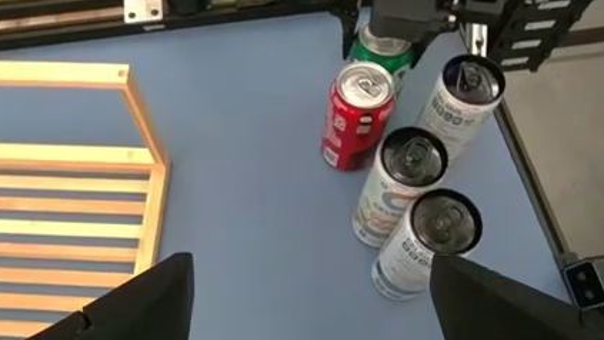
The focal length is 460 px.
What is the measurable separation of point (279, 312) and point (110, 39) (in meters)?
0.424

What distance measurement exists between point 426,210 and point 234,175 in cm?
24.6

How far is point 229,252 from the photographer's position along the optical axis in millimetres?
489

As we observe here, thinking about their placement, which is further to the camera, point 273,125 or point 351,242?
point 273,125

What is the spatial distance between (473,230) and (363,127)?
0.154 m

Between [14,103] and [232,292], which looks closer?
[232,292]

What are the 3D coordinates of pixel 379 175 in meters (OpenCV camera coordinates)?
(0.062, 0.005, 0.384)

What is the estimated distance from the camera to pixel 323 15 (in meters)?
0.654

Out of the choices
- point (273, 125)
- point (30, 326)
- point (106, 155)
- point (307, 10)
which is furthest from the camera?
point (307, 10)

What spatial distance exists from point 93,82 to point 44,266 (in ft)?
0.725

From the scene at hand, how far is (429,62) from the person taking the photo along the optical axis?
62.8 centimetres

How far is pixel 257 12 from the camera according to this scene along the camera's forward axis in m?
0.637

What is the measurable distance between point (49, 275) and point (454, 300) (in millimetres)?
478

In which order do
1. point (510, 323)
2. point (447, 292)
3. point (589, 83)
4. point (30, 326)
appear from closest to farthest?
point (510, 323) < point (447, 292) < point (30, 326) < point (589, 83)

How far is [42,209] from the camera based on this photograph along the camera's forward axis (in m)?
0.495

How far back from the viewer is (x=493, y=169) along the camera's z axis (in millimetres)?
559

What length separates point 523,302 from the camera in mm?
80

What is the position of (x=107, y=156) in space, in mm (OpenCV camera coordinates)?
(-218, -15, 505)

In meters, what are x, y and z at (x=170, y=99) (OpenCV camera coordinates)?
(-0.165, -0.088, 0.574)

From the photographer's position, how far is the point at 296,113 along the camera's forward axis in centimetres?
57.6

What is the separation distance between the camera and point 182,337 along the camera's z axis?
0.308 ft

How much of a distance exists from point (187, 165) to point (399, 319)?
0.942 ft

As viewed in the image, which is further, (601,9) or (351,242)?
(601,9)
